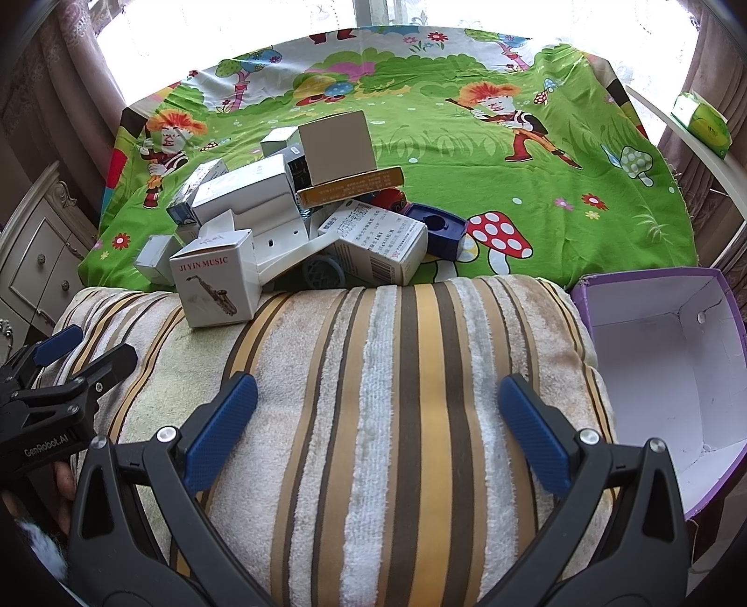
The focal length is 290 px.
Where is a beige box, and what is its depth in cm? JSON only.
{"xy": [379, 247], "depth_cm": 18.5}
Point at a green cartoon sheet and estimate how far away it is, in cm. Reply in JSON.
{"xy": [509, 133], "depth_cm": 33.3}
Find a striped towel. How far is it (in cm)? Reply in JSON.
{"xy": [377, 479], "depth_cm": 7.3}
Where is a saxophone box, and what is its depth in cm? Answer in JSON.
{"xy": [216, 277], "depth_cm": 12.6}
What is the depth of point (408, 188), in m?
0.277
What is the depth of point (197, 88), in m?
0.434
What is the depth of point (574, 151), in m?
0.302
